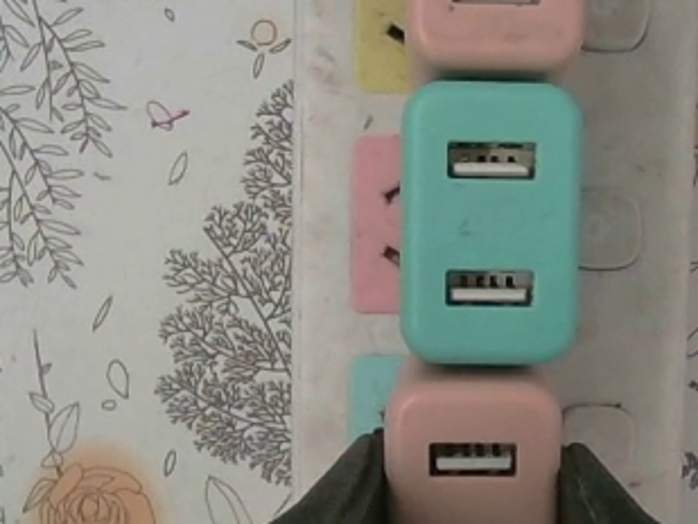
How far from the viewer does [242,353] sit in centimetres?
20.7

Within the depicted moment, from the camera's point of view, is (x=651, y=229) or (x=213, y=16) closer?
(x=651, y=229)

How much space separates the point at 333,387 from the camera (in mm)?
176

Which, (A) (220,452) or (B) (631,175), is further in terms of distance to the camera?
(A) (220,452)

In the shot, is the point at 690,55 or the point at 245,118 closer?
the point at 690,55

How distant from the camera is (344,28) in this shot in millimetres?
175

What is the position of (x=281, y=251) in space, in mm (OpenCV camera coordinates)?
(-15, -2, 206)

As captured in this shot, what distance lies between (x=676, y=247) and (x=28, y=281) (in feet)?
0.466

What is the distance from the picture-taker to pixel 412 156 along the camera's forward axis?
127mm

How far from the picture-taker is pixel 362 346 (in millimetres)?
174

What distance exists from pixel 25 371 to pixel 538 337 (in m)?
0.133

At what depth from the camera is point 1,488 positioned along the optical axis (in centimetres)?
21.3

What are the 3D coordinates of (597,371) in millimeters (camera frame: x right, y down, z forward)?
(48, 21, 168)

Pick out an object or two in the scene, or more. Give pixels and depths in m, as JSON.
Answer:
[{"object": "dusty-pink plug", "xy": [470, 509], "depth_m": 0.125}, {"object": "white power strip", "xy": [644, 125], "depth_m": 0.168}]

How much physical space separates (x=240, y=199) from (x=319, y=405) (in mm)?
55

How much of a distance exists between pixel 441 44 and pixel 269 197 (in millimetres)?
88

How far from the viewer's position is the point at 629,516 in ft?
0.329

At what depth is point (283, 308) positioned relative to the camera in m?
0.206
